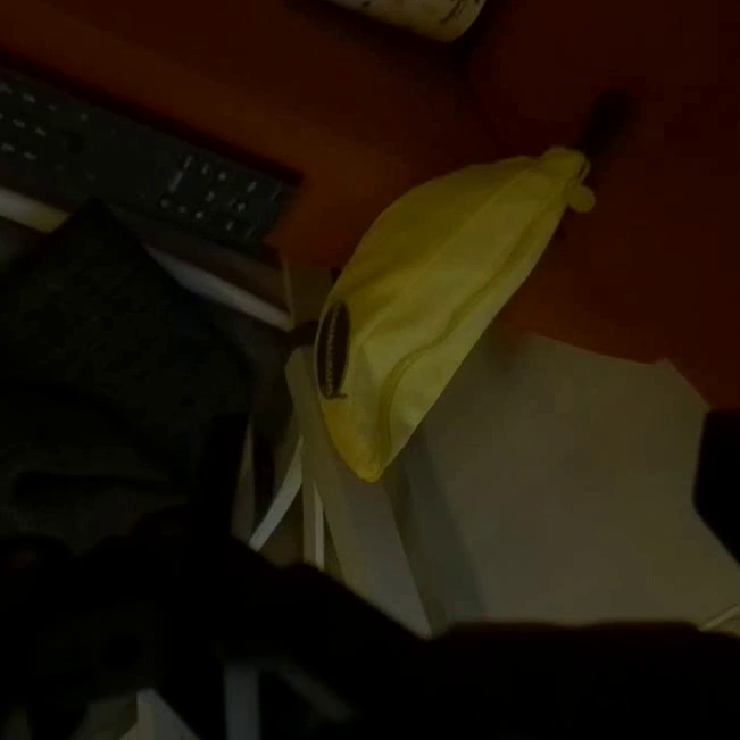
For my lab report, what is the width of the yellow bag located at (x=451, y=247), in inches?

Just about 3.0 in.

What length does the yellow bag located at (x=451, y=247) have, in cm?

It's about 16.5 cm long.

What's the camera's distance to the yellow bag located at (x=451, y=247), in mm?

I'd estimate 402 mm.

